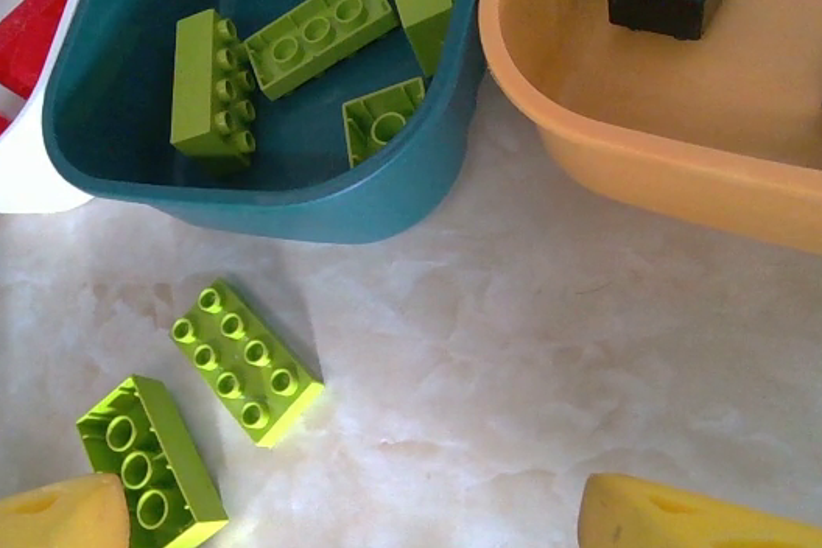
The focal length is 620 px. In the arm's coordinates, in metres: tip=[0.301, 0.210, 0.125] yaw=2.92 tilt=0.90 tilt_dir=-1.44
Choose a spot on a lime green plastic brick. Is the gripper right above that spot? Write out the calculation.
Lime green plastic brick: at (134, 435)
Spot straight below the gripper: (495, 509)
Error right in the picture ≈ -0.126 m
Error up in the picture ≈ 0.027 m
Picture right, in the arm's axes = (cos(yaw), sin(yaw)) = (cos(2.92), sin(2.92)) = (-0.976, 0.220)
Picture up, in the arm's axes = (-sin(yaw), cos(yaw)) = (-0.220, -0.976)
Move = error right × picture right + error up × picture up = -0.126 × (-0.976, 0.220) + 0.027 × (-0.220, -0.976) = (0.117, -0.054) m
Goal = tip + move = (0.301, 0.210) + (0.117, -0.054) = (0.418, 0.156) m
Distance to move = √(0.117² + (-0.054)²) = 0.129 m
Lined up (within 0.02 m)? 0.129 ≥ 0.02, so no
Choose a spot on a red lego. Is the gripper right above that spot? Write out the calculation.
Red lego: at (16, 33)
Spot straight below the gripper: (495, 509)
Error right in the picture ≈ -0.214 m
Error up in the picture ≈ 0.228 m
Picture right, in the arm's axes = (cos(yaw), sin(yaw)) = (cos(2.92), sin(2.92)) = (-0.976, 0.220)
Picture up, in the arm's axes = (-sin(yaw), cos(yaw)) = (-0.220, -0.976)
Move = error right × picture right + error up × picture up = -0.214 × (-0.976, 0.220) + 0.228 × (-0.220, -0.976) = (0.159, -0.270) m
Goal = tip + move = (0.301, 0.210) + (0.159, -0.270) = (0.460, -0.060) m
Distance to move = √(0.159² + (-0.270)²) = 0.313 m
Lined up (within 0.02 m)? 0.313 ≥ 0.02, so no
